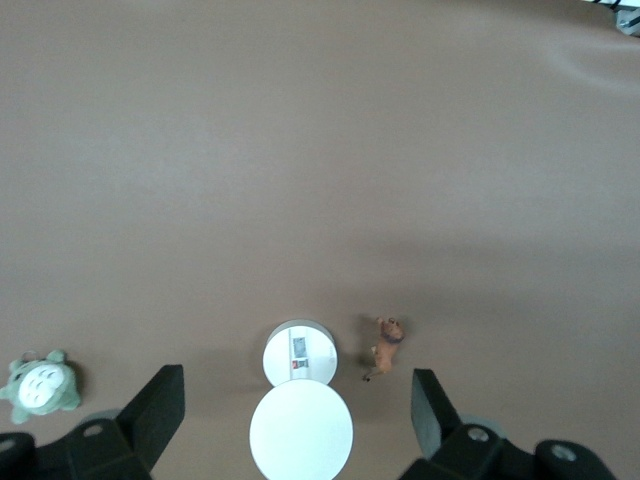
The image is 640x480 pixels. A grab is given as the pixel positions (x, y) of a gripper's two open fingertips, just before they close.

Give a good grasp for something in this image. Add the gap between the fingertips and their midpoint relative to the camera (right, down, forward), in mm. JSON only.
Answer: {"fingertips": [[365, 332], [409, 341]], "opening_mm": 72, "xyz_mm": [103, 148, 619]}

